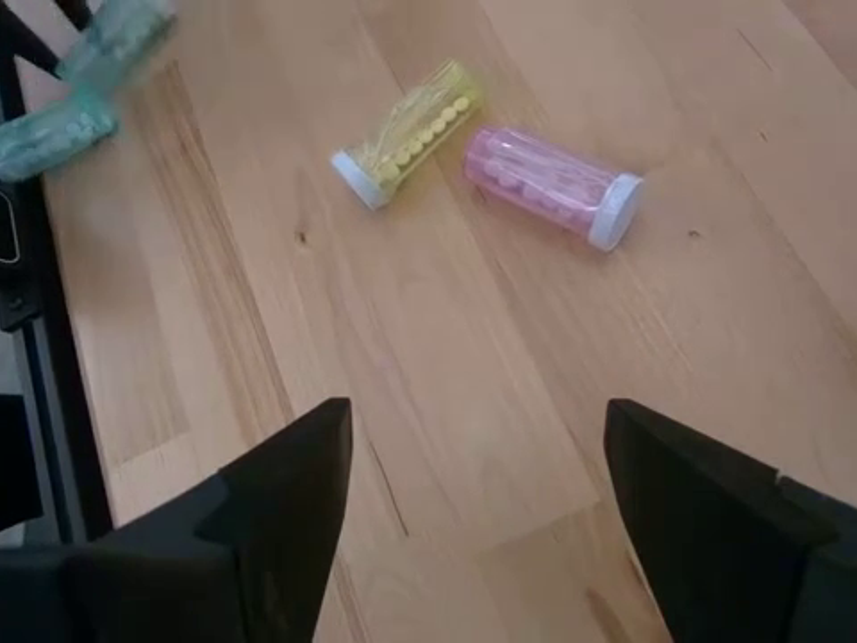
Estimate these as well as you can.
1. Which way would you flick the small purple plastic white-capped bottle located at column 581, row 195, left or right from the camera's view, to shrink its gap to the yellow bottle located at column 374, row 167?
Left.
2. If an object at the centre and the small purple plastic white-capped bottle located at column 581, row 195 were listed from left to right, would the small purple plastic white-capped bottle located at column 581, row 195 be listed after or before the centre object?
After.
